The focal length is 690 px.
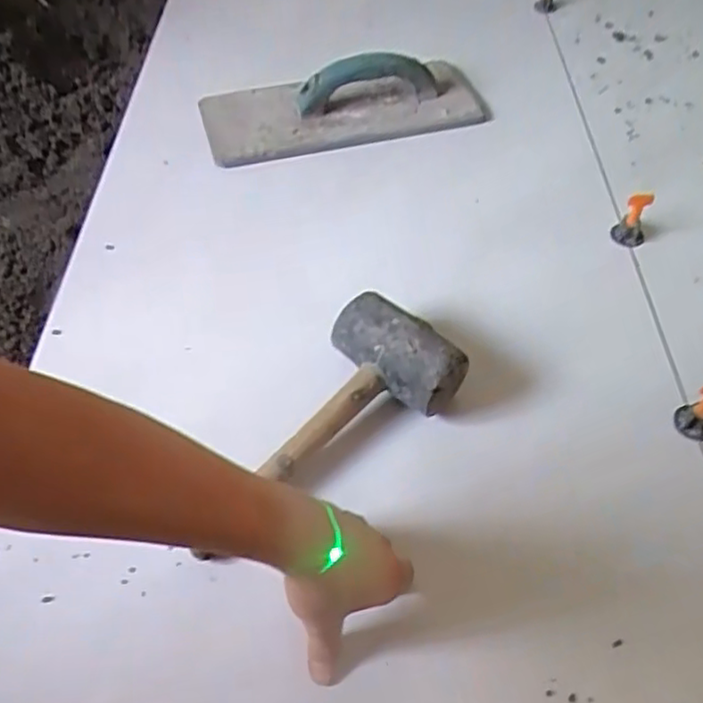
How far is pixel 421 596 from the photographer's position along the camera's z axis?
1.657 feet

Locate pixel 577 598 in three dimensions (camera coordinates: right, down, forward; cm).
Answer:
(16.7, 18.2, 50.6)

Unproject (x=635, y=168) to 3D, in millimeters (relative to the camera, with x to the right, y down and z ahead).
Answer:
(332, -214, 801)

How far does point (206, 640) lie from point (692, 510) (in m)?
0.39

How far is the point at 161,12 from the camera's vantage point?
3.547 feet

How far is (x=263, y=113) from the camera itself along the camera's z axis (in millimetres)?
827

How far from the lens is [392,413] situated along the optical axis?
59.9cm

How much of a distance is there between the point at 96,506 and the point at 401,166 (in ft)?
1.85

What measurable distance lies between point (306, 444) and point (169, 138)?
0.43 metres

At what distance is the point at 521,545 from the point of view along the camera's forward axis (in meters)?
0.54

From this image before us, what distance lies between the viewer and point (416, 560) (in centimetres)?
52.2

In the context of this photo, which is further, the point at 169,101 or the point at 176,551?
the point at 169,101

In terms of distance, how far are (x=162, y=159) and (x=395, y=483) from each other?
47.5 centimetres

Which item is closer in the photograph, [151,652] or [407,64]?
[151,652]

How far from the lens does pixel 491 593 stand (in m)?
0.51

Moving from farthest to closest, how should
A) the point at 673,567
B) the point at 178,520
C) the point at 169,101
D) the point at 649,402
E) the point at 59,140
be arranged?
1. the point at 59,140
2. the point at 169,101
3. the point at 649,402
4. the point at 673,567
5. the point at 178,520

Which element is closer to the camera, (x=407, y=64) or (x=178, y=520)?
(x=178, y=520)

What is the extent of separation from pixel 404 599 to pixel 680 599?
200 millimetres

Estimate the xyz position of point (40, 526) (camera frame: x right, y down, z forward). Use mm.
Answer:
(-150, 84, 330)

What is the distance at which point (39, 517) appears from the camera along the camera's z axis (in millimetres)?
323

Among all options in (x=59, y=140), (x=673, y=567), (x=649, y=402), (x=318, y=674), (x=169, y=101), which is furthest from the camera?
(x=59, y=140)

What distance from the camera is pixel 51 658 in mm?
480

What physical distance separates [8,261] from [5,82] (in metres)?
0.33
